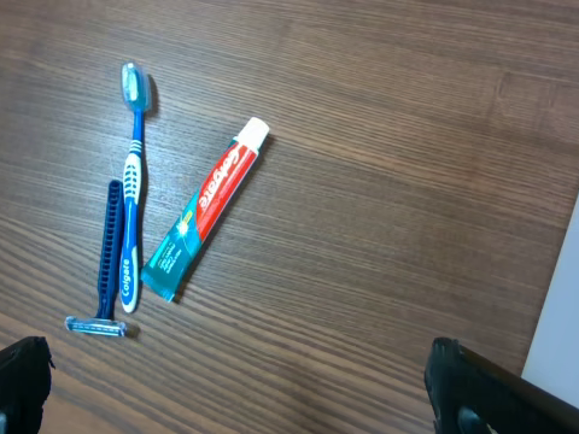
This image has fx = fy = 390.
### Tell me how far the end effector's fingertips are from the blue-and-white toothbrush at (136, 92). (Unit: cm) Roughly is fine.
25

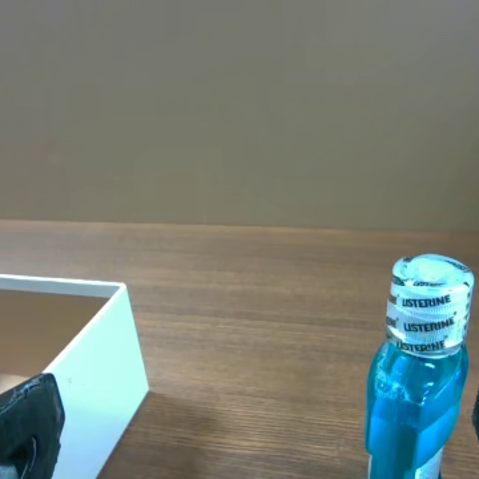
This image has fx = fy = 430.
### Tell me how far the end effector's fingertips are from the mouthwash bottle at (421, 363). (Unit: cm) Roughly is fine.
9

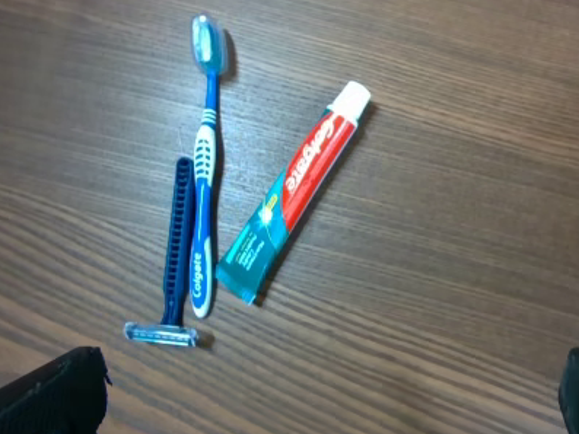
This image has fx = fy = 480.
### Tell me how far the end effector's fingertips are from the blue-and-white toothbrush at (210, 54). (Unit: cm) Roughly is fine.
25

